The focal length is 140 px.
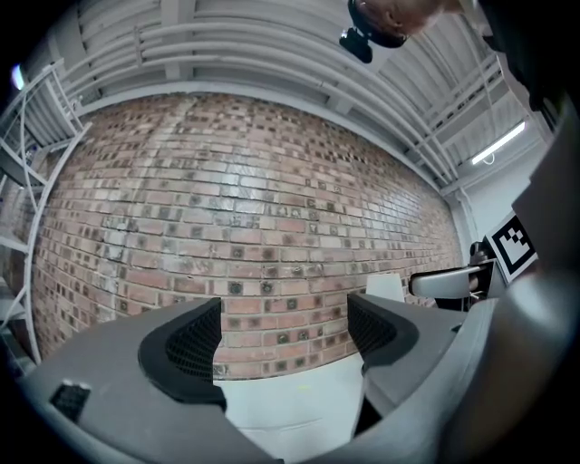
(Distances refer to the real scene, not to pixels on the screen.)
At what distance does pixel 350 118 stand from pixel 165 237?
6.130 feet

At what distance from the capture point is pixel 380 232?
2.390ft

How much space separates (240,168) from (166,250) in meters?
0.45

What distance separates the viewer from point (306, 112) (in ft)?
3.00

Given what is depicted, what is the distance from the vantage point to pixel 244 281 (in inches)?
17.19

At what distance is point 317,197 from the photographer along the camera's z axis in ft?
2.12

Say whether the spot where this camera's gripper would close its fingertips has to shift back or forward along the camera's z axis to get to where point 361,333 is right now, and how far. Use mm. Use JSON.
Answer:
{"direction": "back", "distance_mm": 46}

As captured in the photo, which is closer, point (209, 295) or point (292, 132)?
point (209, 295)

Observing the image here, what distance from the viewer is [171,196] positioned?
433mm

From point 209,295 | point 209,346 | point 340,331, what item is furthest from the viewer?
point 340,331

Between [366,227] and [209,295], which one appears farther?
[366,227]

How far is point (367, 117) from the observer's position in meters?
1.16

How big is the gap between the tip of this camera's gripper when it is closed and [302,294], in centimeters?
42.2

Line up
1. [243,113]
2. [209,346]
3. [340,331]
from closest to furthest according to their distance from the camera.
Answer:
[209,346] < [340,331] < [243,113]

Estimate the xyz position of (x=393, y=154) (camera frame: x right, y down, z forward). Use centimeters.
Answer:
(128.5, -90.5, 127.2)

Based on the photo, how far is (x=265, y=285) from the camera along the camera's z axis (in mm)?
453

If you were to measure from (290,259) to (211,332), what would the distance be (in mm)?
452

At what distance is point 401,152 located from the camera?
1.44 metres

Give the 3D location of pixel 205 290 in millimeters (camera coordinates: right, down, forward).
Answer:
(-265, 199, 388)

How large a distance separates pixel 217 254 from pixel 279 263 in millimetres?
220

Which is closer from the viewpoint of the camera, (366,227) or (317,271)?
(317,271)

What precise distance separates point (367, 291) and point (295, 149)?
2.502 feet

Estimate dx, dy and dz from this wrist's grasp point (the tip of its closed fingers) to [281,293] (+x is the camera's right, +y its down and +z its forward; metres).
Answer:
(-0.027, 0.173, 0.352)

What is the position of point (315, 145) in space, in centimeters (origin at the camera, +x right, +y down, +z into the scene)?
(18.6, -54.0, 78.4)

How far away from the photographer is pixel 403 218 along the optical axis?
2.902 ft

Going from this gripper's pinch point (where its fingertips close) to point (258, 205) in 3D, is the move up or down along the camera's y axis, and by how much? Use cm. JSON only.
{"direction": "up", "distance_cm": 15.2}

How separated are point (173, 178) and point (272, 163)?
44.8 cm
